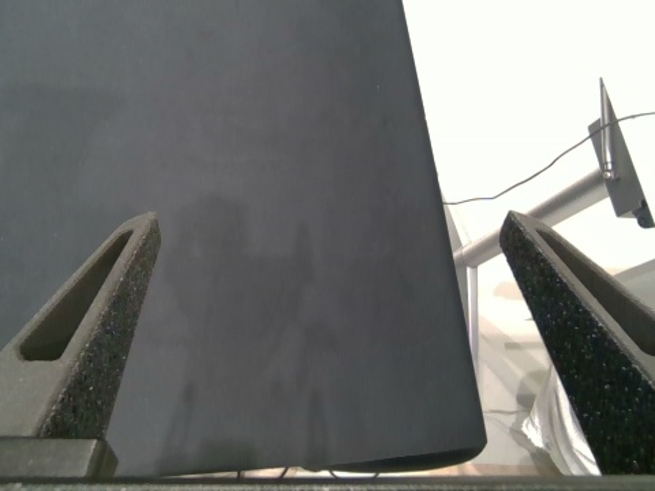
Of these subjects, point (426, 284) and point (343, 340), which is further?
point (426, 284)

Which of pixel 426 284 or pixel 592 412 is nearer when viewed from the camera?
pixel 592 412

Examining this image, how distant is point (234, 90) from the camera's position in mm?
464

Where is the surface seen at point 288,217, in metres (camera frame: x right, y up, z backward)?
(-0.039, 0.027, -0.430)

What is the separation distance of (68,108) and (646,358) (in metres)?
0.47

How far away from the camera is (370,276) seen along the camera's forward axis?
1.418 ft

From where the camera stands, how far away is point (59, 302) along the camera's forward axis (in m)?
0.08

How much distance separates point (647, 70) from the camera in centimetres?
71.4

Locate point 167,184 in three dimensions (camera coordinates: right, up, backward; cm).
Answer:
(-15.2, 5.7, -40.6)

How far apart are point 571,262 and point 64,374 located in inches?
4.25

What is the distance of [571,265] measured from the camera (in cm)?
10.7

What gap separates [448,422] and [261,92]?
0.38 m

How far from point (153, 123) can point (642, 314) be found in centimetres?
42.8

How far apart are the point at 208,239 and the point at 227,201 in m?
0.04

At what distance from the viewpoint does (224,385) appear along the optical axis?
0.36 m

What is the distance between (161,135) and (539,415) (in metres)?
1.02

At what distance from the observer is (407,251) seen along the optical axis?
1.485ft

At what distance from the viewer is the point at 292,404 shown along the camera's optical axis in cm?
36.9

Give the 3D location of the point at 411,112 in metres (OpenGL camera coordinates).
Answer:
(0.095, 0.153, -0.519)

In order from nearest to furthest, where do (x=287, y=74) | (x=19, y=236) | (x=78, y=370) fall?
(x=78, y=370) < (x=19, y=236) < (x=287, y=74)

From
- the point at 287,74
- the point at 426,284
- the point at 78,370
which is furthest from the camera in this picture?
the point at 287,74

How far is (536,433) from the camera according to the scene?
1.04 m

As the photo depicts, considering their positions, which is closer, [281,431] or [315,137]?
[281,431]
